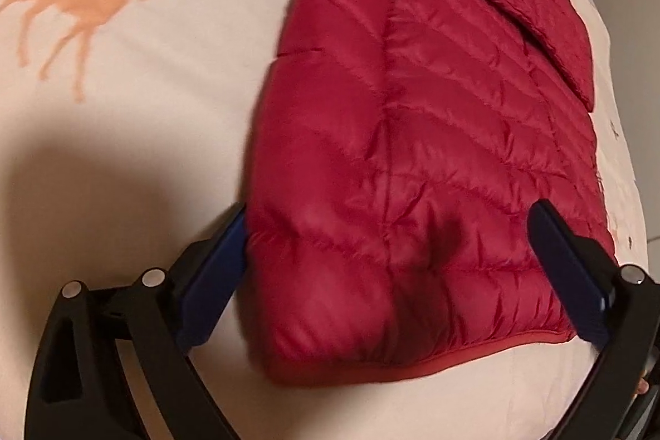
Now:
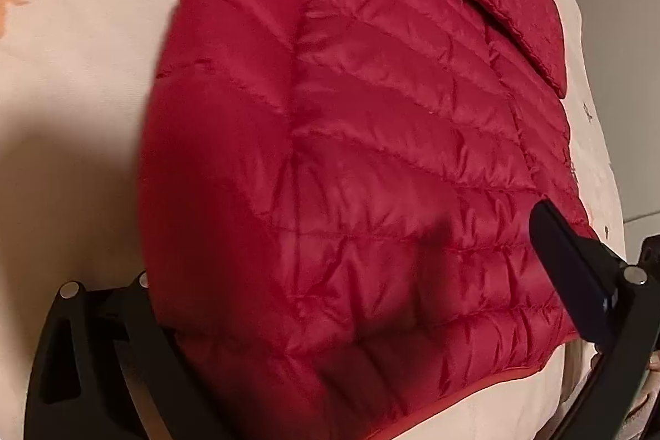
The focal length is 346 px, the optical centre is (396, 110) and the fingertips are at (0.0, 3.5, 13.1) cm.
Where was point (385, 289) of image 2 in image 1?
[455, 227]
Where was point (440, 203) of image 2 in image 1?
[494, 172]
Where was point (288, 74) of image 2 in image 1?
[380, 63]
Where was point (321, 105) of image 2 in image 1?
[405, 87]
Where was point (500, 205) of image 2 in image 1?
[539, 183]
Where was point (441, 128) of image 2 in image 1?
[493, 117]
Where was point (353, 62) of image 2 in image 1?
[427, 58]
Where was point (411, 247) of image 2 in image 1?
[474, 199]
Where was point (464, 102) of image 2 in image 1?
[509, 100]
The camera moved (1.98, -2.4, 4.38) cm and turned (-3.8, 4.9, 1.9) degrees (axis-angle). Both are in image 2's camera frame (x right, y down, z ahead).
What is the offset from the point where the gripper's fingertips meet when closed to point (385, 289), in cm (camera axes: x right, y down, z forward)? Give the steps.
In image 1: (455, 227)
Lens distortion: too large to triangulate
Depth: about 10.4 cm
Right of the camera: about -0.4 cm
Down from the camera: about 6.0 cm
From the fingertips = (right, down, depth) - fingertips = (-0.4, 6.0, 10.4) - (0.0, 3.5, 13.1) = (-0.4, 2.5, -2.7) cm
Would the fingertips close on that exact spot? maybe
